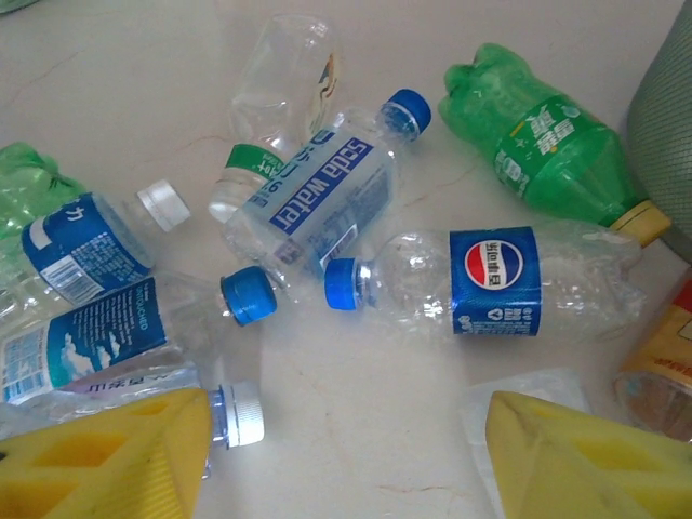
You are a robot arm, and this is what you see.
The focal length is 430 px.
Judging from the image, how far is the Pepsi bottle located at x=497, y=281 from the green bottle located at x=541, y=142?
9.2 cm
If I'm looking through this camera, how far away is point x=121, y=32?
43.9 cm
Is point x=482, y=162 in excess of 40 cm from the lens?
no
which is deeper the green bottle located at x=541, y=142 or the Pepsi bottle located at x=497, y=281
the green bottle
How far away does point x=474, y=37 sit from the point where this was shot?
36.5 cm
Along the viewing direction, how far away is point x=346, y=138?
25.5 cm
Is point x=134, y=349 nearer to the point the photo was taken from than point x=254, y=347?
yes
